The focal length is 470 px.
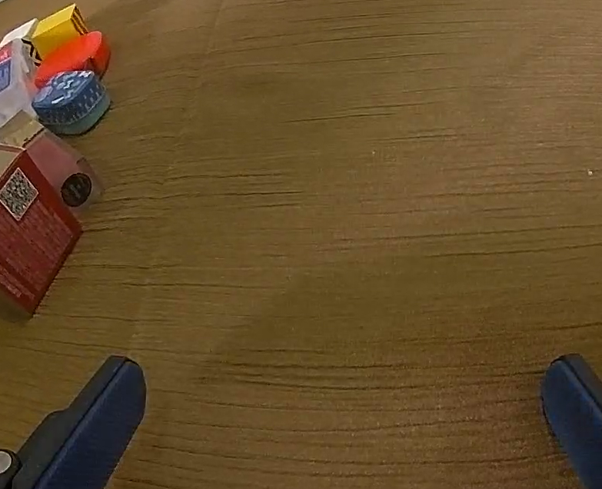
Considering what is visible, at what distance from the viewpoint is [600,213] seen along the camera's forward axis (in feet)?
0.501

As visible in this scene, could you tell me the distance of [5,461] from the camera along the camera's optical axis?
0.226ft

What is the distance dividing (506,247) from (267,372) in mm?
93

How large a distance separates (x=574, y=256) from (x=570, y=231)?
11 millimetres

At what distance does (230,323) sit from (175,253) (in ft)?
0.133

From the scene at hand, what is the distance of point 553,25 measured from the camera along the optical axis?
21.2cm

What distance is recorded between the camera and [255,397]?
14.6 centimetres

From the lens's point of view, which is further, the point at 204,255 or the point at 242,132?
the point at 242,132

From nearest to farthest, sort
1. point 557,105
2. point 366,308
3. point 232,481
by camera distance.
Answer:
point 232,481 → point 366,308 → point 557,105

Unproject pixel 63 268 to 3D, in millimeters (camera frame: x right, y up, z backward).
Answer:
(-107, -12, -193)

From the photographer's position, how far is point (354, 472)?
0.416ft

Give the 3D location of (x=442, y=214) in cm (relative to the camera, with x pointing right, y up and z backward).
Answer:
(5.2, 1.1, -16.8)

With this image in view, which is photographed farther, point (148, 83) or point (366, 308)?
point (148, 83)

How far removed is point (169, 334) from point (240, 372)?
0.032 m

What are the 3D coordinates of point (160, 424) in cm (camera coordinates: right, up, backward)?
(-4.8, -6.1, -14.6)

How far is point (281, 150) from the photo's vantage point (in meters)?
0.200

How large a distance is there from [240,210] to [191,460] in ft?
0.321

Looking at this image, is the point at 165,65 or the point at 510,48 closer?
the point at 510,48

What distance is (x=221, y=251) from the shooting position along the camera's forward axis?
179 millimetres

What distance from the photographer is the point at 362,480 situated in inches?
4.92

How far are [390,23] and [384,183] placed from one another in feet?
0.364

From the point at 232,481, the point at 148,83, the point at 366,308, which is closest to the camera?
the point at 232,481

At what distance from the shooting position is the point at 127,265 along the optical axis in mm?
186
